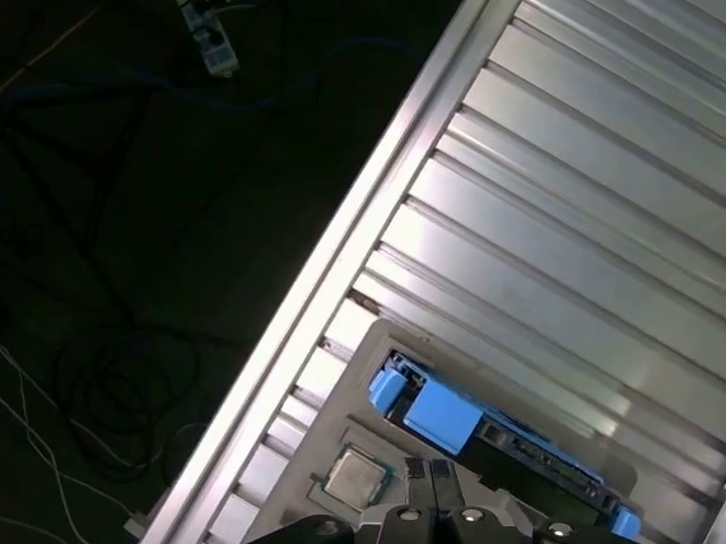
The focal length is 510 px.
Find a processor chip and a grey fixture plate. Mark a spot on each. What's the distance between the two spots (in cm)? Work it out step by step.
Processor chip: at (355, 474), depth ≈ 33.6 cm
Grey fixture plate: at (322, 436), depth ≈ 34.7 cm
Gap across the image ≈ 3.3 cm
Depth gap = 34.7 − 33.6 = 1.1 cm
Straight-line distance = √(gap across the image² + depth gap²) = √(3.3² + 1.1²) = 3.5 cm
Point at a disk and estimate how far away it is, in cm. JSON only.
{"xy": [436, 413], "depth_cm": 20.1}
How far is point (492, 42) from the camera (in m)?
0.374
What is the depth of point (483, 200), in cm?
36.8
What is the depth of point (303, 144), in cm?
118.8
